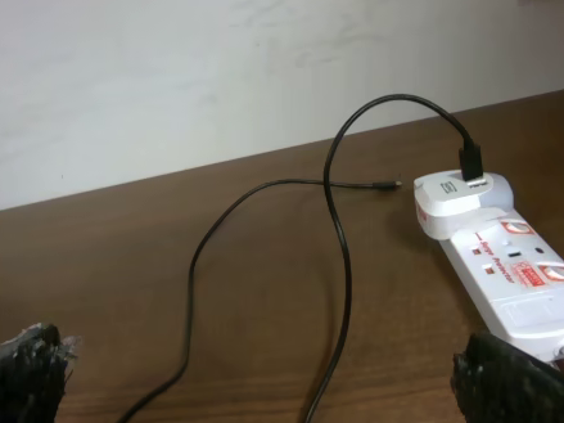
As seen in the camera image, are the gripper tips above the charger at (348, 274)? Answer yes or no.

No.

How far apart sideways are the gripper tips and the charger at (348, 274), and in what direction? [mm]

Right by 71 mm.

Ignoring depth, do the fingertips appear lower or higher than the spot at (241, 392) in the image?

Higher.

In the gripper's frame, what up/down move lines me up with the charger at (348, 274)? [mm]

Down by 143 mm.

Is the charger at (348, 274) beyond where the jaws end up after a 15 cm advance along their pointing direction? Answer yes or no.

Yes.

